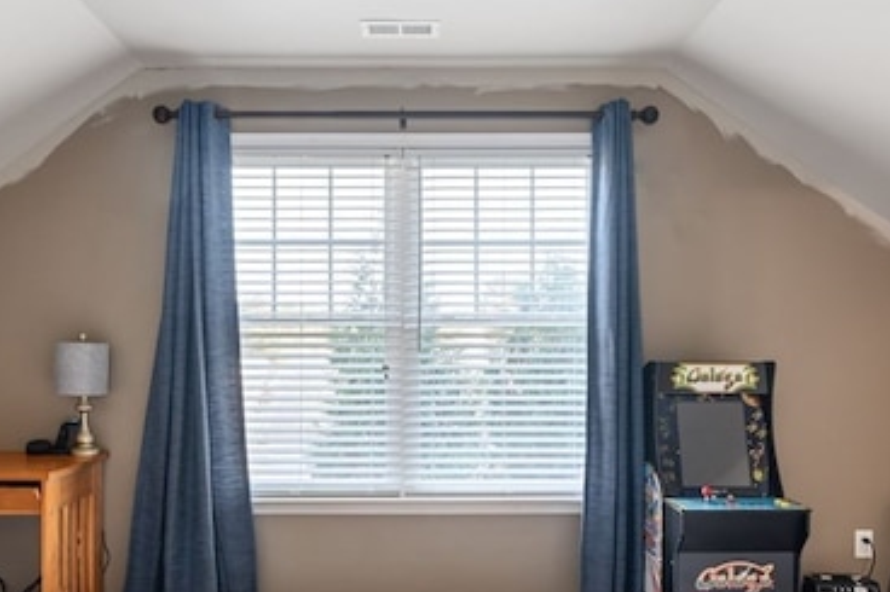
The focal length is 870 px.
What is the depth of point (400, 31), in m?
3.48
